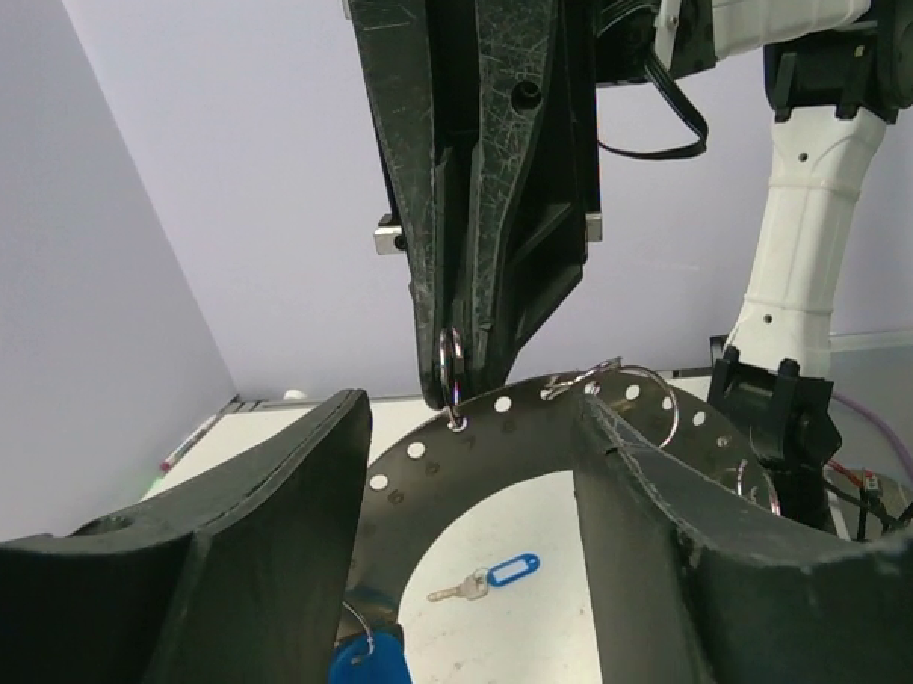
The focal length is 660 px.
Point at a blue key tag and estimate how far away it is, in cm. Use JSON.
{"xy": [519, 566], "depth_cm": 57.4}
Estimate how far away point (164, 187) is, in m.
0.93
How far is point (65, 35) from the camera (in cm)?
82.2
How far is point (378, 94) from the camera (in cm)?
17.7
